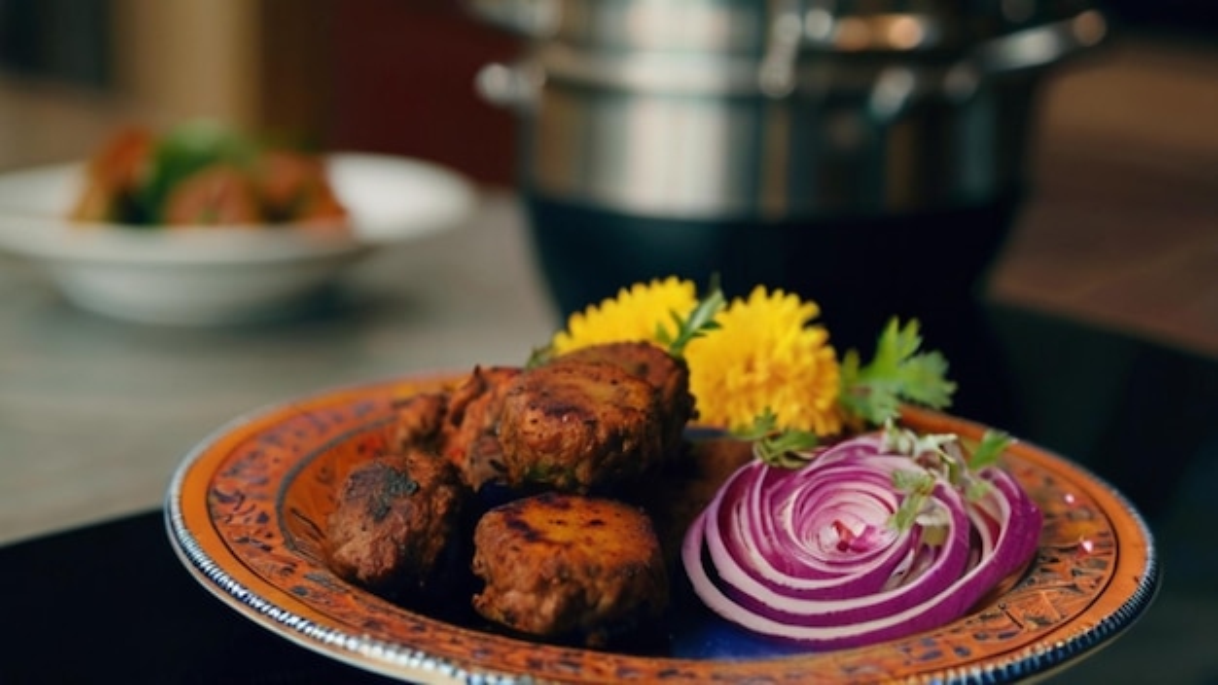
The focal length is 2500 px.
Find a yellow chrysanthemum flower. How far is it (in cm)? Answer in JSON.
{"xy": [767, 366], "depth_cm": 73.0}
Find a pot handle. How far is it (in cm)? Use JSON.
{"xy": [987, 65], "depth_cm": 94.2}
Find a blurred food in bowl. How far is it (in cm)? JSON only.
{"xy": [203, 181], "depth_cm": 104.8}
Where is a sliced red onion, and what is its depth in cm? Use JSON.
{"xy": [853, 547], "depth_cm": 67.5}
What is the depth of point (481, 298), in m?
1.102
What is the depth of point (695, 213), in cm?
92.6
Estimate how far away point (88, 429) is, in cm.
90.1
